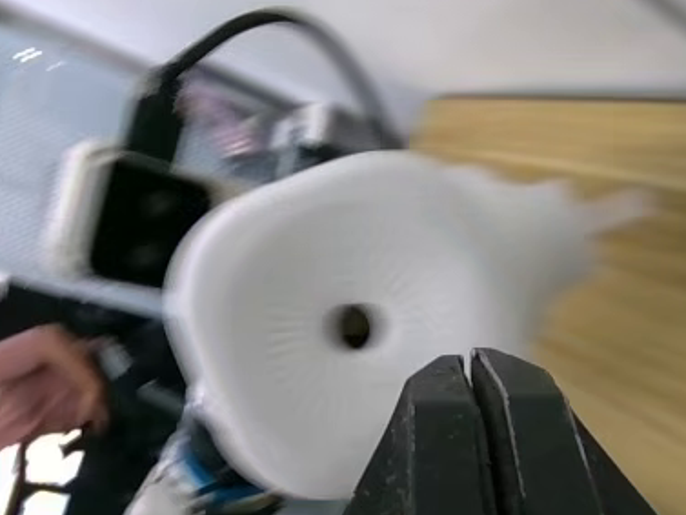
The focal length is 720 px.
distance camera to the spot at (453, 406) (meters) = 0.07
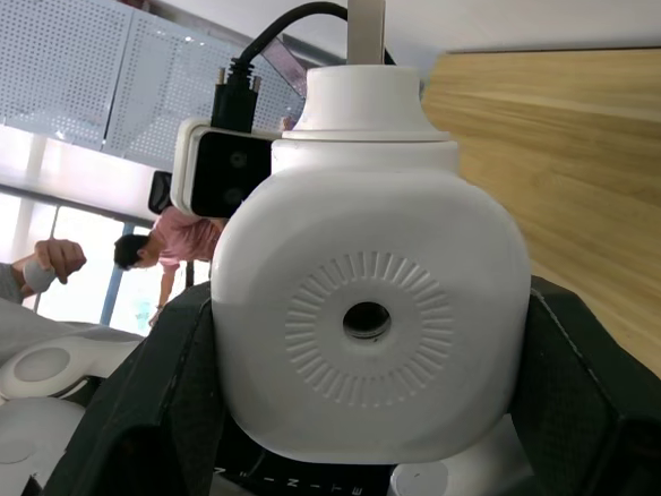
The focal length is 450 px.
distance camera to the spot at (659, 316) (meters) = 0.29
